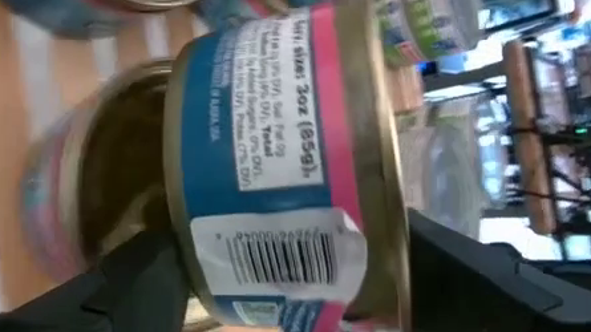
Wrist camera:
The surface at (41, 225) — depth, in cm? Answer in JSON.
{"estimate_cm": 11.9}
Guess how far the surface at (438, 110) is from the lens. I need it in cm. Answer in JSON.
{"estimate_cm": 32.7}
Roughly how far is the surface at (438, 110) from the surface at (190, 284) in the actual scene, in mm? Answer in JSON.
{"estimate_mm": 275}
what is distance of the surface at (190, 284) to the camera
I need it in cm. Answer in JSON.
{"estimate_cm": 9.3}
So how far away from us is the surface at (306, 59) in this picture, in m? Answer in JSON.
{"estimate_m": 0.078}
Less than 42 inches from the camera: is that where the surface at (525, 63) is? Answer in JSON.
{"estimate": false}
